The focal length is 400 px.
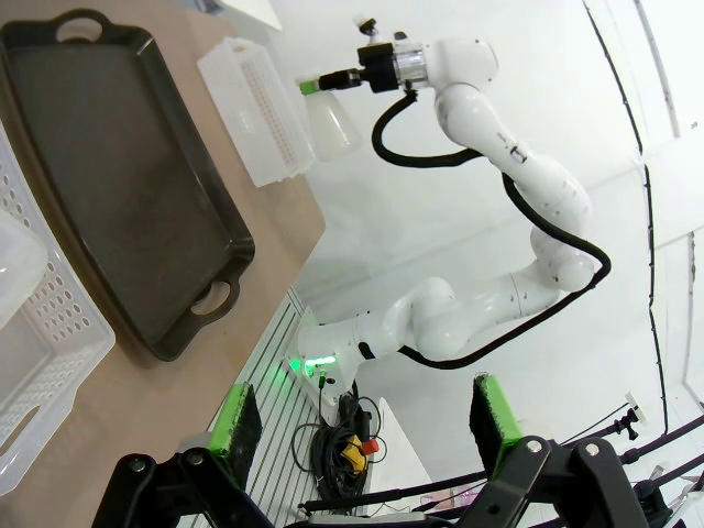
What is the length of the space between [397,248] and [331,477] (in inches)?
43.47

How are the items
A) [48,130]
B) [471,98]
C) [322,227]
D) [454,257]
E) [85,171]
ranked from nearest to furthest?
[48,130] → [85,171] → [471,98] → [322,227] → [454,257]

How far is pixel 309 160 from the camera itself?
2.617 feet

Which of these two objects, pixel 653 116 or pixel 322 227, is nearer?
pixel 322 227

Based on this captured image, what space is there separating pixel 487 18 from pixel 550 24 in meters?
0.247

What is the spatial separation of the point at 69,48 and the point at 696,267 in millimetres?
2381

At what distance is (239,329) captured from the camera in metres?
0.522

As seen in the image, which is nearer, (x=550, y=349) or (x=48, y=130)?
(x=48, y=130)

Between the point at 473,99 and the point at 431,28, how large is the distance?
36.46 inches

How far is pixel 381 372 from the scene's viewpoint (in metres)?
1.964

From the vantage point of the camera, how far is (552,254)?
2.429 feet

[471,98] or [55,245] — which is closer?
[55,245]

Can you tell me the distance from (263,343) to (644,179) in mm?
1627

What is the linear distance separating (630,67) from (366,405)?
163.6 centimetres

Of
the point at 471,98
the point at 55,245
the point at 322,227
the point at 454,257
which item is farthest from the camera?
the point at 454,257

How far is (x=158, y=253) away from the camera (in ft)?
1.372

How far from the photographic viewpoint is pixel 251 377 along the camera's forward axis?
0.752 m

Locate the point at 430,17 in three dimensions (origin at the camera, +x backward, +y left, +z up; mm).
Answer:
(-1262, -295, 936)

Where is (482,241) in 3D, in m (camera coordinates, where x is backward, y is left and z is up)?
(-1.681, -0.572, 0.120)

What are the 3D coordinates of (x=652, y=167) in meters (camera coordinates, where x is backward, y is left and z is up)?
(-1.329, -1.291, 0.434)

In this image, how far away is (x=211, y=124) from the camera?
636 millimetres

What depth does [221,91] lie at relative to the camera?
0.648 m

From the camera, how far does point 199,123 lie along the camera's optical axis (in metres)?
0.598
